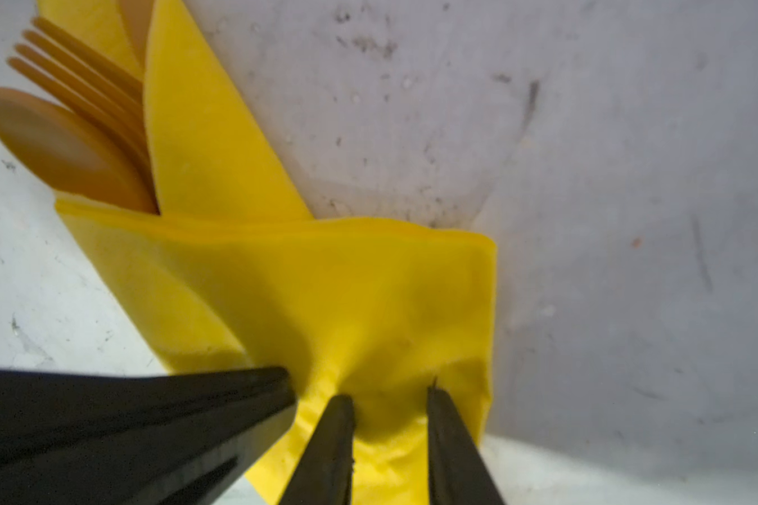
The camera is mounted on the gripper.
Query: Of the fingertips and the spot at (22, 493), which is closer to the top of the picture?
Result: the fingertips
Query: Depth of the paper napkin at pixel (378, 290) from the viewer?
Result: 84 mm
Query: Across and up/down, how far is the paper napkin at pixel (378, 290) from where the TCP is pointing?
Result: left by 0 mm; up by 32 mm
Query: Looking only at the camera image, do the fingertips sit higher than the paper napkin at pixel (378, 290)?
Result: no
